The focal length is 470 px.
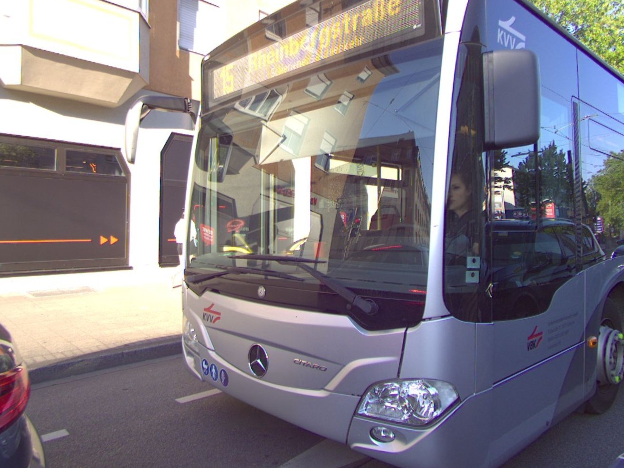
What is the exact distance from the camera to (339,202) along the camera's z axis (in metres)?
3.77

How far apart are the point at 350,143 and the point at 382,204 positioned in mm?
1796

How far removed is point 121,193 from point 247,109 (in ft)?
22.8

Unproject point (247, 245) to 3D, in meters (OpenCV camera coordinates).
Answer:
(-0.60, 0.11, 4.33)

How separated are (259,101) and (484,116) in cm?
155

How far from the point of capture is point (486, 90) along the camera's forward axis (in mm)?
2486

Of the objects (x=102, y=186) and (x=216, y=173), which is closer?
(x=216, y=173)

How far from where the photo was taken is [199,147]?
12.9 ft

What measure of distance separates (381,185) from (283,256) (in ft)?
6.31

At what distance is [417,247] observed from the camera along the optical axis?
2.48 meters

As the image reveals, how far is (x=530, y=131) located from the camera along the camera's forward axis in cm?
283

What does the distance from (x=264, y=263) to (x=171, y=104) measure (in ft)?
5.15

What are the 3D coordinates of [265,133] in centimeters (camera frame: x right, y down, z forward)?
(-34, -70, 340)

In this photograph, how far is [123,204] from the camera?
31.4 feet

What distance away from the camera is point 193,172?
393cm

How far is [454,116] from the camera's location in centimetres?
232

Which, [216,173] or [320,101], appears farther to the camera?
[216,173]

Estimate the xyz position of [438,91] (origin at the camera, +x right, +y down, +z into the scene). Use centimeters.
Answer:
(62, -68, 244)

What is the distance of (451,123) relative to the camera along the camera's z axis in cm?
234

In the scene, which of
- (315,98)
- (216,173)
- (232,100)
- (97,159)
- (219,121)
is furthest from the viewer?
(97,159)

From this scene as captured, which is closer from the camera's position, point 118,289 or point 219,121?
point 219,121

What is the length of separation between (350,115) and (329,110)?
0.61 feet

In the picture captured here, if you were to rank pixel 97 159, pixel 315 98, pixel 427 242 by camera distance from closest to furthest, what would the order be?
pixel 427 242
pixel 315 98
pixel 97 159
